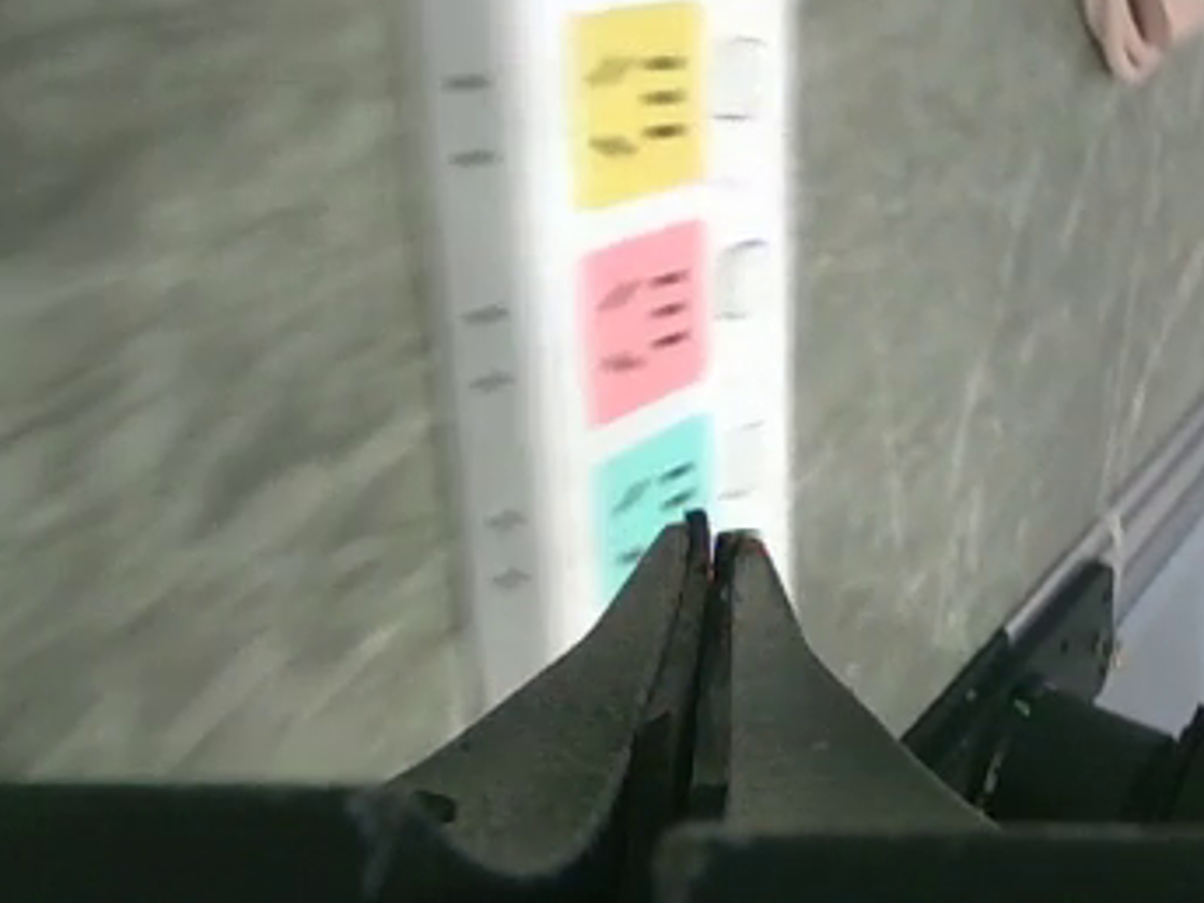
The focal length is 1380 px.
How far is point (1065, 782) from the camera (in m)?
0.50
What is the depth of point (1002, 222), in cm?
45.0
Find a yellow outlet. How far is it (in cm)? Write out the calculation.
Location: (642, 110)
Opposite edges: (637, 8), (637, 197)
Span in pixels = 197 - 8 = 189 px
Real span: about 3.4 cm
Distance = focal length * real span / span in pixels = 1380 * 3.4 / 189 = 24.8 cm
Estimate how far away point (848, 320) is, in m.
0.39
